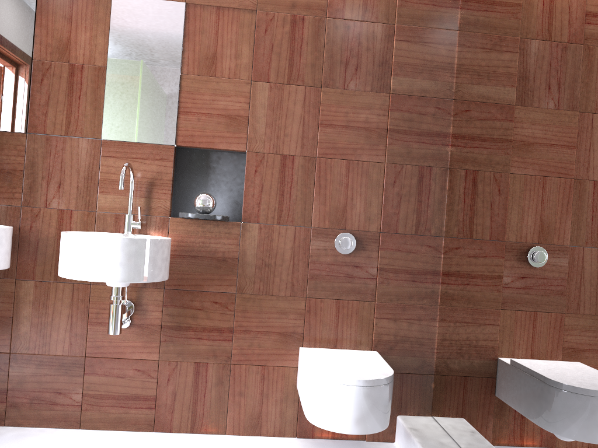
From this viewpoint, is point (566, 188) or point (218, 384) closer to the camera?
point (566, 188)

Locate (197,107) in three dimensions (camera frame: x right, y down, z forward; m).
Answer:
(-0.45, -0.52, 2.30)

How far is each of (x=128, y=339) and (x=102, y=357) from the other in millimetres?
133

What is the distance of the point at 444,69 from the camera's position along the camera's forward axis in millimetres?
2379

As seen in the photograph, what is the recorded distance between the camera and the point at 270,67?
2326 mm

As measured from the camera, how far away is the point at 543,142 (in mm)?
1592

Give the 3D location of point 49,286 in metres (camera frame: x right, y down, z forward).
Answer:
(-1.08, 0.27, 2.25)

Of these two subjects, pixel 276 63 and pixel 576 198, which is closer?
pixel 576 198

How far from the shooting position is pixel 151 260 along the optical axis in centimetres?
195

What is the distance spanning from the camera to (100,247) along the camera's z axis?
1.86 meters

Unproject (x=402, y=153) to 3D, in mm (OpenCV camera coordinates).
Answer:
(471, -321, 2364)

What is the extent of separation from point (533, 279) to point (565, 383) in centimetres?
33

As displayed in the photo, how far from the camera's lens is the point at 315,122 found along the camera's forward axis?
2.34 metres

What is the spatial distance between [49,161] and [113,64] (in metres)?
0.51

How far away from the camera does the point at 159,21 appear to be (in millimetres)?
2281

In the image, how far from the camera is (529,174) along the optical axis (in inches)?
65.4

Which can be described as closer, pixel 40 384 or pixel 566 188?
pixel 566 188

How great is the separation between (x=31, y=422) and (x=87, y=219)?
0.91 meters

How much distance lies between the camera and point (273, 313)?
2.33 meters

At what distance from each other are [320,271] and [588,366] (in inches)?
48.0

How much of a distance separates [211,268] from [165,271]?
0.97 feet
